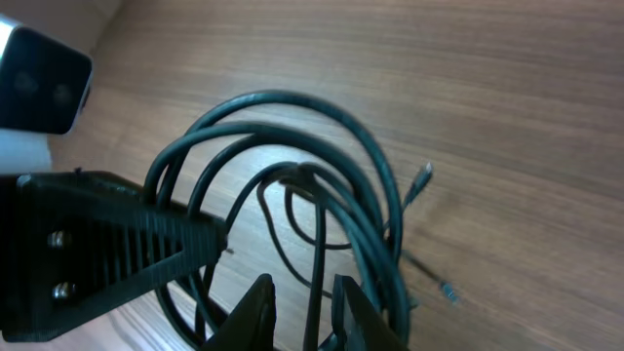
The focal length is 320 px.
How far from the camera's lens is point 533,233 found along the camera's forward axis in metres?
0.314

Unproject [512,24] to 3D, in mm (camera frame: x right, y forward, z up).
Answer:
(254, 390, 186)

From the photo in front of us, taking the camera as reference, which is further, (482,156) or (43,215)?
(482,156)

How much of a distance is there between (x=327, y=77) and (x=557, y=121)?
11.28 inches

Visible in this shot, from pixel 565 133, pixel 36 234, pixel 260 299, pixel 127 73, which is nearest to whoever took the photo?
pixel 260 299

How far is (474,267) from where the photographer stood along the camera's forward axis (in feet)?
1.057

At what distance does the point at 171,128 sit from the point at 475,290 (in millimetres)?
512

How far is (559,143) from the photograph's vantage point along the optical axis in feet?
1.085

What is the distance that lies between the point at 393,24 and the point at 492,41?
13.4 cm

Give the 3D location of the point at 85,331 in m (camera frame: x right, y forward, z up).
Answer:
(-0.341, 0.477, -0.240)

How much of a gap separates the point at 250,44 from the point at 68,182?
479 millimetres

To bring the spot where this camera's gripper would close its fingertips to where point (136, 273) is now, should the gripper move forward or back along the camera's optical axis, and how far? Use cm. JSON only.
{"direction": "forward", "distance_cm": 3.7}

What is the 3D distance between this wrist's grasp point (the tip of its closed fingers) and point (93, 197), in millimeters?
96

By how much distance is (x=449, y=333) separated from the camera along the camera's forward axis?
31.2 centimetres

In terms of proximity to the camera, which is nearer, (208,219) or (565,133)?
(208,219)

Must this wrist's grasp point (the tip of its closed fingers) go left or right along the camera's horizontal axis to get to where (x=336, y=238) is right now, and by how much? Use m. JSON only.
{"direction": "right", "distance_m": 0.034}

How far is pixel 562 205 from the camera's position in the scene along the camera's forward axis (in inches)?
12.32

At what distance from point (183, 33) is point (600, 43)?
2.144ft

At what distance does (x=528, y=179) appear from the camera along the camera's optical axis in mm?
330

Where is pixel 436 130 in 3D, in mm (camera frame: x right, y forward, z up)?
(155, 383, 54)

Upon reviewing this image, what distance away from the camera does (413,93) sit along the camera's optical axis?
1.342ft

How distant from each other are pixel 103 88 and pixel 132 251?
26.85 inches

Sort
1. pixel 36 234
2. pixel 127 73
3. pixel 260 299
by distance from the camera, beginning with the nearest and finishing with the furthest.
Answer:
pixel 260 299 → pixel 36 234 → pixel 127 73

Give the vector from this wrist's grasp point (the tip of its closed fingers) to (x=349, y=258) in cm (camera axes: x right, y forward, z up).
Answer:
(4.8, 27.6, -6.4)

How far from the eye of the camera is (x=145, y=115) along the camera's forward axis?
0.589 m

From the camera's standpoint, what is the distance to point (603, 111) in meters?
0.326

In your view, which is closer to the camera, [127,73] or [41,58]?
[41,58]
